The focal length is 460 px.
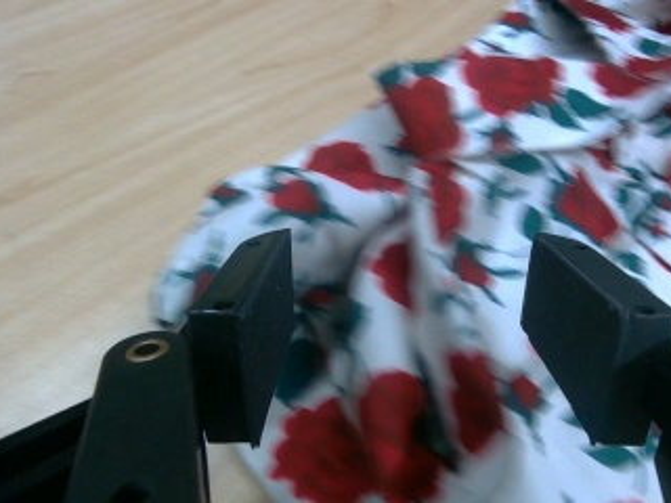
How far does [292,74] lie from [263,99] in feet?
0.073

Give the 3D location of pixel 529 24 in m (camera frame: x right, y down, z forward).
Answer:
(0.102, -0.119, 0.230)

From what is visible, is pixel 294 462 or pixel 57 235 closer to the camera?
pixel 294 462

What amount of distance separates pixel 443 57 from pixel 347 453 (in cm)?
19.6

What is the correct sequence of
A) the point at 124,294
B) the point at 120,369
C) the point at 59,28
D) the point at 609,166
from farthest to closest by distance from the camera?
the point at 59,28
the point at 609,166
the point at 124,294
the point at 120,369

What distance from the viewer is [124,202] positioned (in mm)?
183

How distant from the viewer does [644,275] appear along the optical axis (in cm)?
16.5

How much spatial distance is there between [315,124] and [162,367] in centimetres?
16.0

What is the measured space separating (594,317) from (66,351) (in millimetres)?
153

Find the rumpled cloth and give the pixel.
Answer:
(596, 135)

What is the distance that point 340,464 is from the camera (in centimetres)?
13.4

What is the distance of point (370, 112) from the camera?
0.658ft

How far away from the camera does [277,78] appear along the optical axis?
8.73 inches

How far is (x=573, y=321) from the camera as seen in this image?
0.080 m

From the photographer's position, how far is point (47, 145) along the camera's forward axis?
0.197m

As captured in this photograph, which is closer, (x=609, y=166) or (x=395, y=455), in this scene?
(x=395, y=455)

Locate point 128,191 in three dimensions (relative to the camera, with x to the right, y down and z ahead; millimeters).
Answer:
(-81, -24, 185)

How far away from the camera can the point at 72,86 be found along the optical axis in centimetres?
21.5
